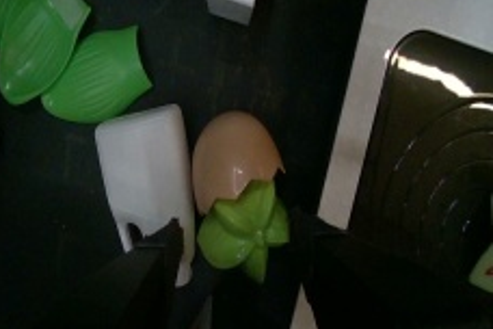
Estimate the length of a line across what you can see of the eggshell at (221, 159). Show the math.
Actual size ≈ 3.7 cm
Edge pixels: (192, 175), (269, 135)
Size in the image = √((269 - 192)² + (175 - 135)²) = 87 px
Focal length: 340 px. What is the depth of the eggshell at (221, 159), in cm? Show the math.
Distance from the camera = focal length · actual size / size in the image = 340 · 3.7 / 87 = 14.5 cm
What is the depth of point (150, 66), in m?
0.172
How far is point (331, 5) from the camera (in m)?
0.167
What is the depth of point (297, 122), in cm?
17.5
